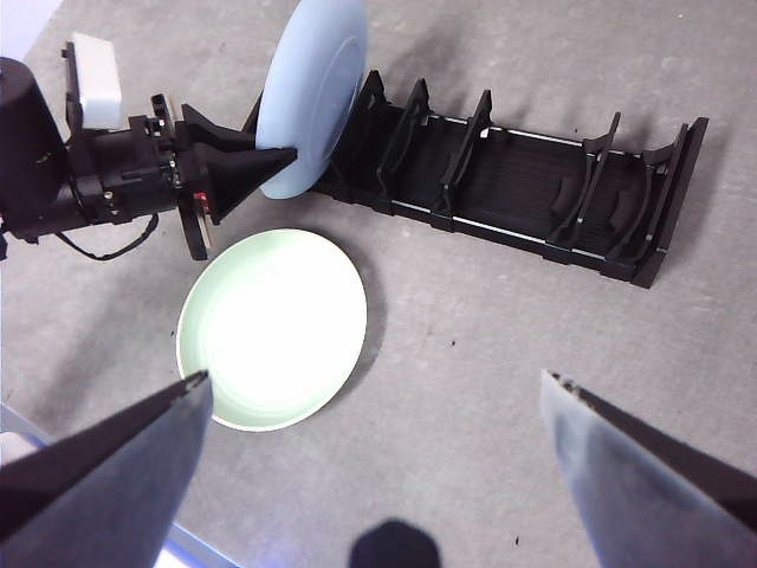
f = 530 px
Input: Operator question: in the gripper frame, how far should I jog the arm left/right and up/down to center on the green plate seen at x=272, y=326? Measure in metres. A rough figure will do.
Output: left 0.12 metres; down 0.17 metres
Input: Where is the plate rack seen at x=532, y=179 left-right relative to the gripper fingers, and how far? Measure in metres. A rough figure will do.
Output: right 0.14 metres
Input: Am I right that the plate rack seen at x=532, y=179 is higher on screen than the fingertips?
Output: yes
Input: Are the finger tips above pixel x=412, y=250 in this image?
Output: no
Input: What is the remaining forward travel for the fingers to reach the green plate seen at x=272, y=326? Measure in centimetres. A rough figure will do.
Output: 37 centimetres
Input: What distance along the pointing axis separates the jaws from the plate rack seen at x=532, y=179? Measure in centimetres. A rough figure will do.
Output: 40 centimetres
